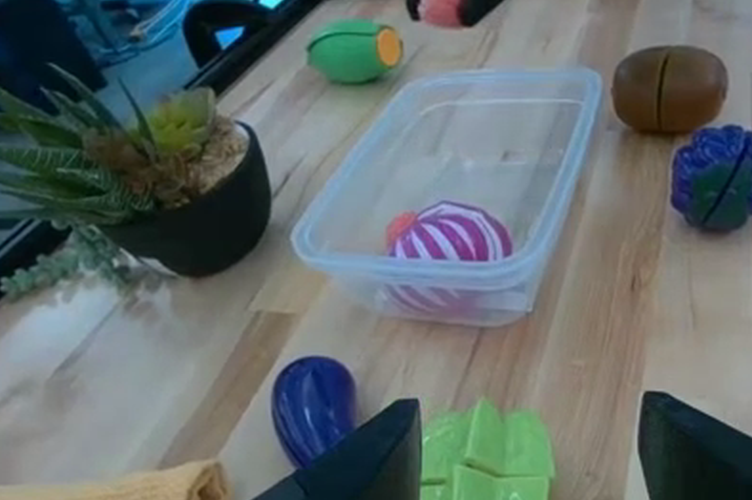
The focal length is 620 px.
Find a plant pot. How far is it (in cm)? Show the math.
Position in the image: (199, 235)
Edges: (152, 258), (266, 172)
Span in pixels = sqrt((266 - 152)^2 + (258 - 172)^2) = 143 px
Actual span: about 8.0 cm
Depth = focal length * actual span / span in pixels = 620 * 8.0 / 143 = 34.7 cm
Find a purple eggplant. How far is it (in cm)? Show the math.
Position in the image: (313, 386)
Edges: (275, 426), (353, 387)
Span in pixels = sqrt((353 - 275)^2 + (426 - 387)^2) = 87 px
Actual span: about 3.5 cm
Depth = focal length * actual span / span in pixels = 620 * 3.5 / 87 = 24.9 cm
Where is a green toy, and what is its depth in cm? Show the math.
Position in the image: (355, 50)
Edges: (308, 51), (401, 51)
Span in pixels = 401 - 308 = 93 px
Actual span: about 8.0 cm
Depth = focal length * actual span / span in pixels = 620 * 8.0 / 93 = 53.3 cm
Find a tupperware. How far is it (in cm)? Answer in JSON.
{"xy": [478, 136], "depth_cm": 39.4}
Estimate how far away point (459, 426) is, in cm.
21.9
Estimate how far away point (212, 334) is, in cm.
33.3
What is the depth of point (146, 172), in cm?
30.8
